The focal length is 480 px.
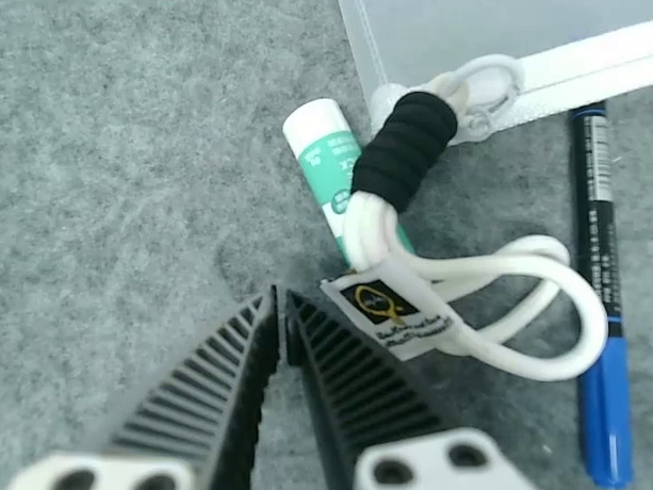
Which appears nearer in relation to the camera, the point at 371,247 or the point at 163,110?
the point at 371,247

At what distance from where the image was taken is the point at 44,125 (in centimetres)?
16.2

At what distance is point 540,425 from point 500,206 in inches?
2.47

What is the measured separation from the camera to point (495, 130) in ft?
0.472

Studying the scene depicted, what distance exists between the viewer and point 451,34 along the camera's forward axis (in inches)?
6.06

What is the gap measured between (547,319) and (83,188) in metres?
0.148

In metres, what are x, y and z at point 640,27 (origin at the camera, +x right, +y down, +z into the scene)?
(0.094, -0.065, 0.143)

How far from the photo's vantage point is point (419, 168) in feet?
0.389

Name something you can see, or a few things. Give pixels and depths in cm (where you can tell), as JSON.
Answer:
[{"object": "white cord", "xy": [521, 250]}, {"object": "blue marker", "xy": [598, 257], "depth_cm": 13.6}, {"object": "glue stick", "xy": [329, 149], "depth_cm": 14.1}, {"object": "white tag", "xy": [398, 314], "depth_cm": 12.1}]

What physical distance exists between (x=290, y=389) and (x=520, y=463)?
0.218ft

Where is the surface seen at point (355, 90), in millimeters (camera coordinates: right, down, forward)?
(9, -50, 155)

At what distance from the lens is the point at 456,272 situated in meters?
0.125

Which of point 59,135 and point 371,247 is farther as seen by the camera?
point 59,135

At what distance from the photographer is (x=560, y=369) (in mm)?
127

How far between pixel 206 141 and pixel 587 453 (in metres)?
0.144

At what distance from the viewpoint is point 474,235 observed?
142 mm

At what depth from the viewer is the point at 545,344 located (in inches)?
5.33
